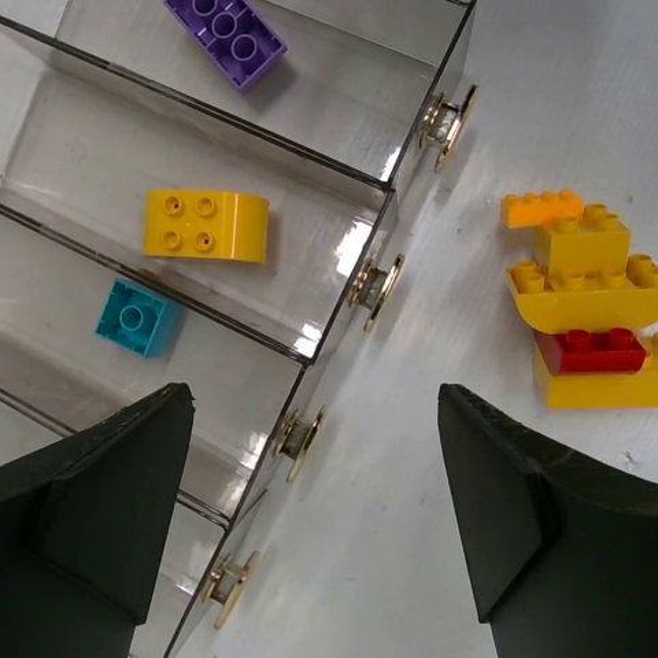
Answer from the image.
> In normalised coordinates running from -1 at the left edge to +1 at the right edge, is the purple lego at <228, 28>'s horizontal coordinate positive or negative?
negative
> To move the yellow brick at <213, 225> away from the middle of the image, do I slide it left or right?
left
